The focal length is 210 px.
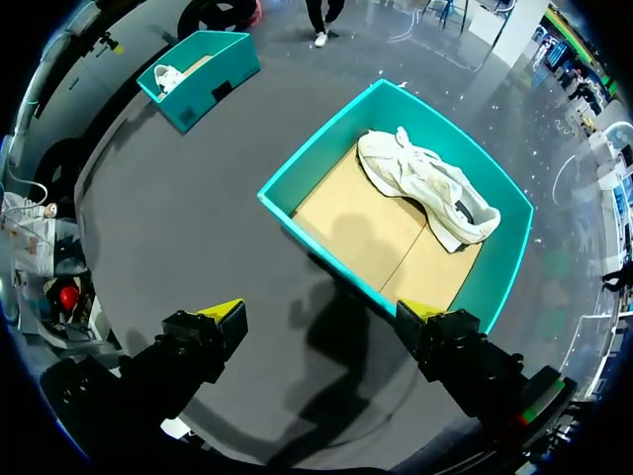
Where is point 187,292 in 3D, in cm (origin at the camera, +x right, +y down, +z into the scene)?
(-27.6, 13.4, 36.5)

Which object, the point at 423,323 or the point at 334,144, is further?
the point at 334,144

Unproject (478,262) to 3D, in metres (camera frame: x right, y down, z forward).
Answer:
(0.323, 0.068, 0.330)

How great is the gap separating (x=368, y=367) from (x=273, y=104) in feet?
2.035

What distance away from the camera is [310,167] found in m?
0.310

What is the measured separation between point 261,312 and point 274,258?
0.338 ft

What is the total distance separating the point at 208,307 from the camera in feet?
1.173

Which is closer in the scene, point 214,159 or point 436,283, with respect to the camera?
point 436,283

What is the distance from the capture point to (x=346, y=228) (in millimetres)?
371

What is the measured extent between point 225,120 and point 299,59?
0.307 m

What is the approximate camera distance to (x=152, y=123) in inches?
18.90

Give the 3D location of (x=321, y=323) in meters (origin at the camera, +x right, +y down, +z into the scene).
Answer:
(0.006, 0.166, 0.345)

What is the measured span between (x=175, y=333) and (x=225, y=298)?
334 millimetres

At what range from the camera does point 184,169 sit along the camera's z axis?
0.426 meters

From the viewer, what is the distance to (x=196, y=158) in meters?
0.430

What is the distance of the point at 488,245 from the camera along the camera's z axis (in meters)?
0.326

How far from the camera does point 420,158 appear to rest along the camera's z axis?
0.294 meters

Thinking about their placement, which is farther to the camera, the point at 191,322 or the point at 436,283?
the point at 436,283

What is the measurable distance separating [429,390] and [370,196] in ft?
1.421

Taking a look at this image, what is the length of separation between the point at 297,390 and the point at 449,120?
0.728 metres

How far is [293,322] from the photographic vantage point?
347 millimetres

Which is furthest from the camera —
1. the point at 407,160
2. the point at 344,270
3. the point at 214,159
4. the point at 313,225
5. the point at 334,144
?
the point at 214,159

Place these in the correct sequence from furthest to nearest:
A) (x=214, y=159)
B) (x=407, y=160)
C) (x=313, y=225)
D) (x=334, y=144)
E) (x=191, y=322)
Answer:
(x=214, y=159), (x=313, y=225), (x=334, y=144), (x=407, y=160), (x=191, y=322)
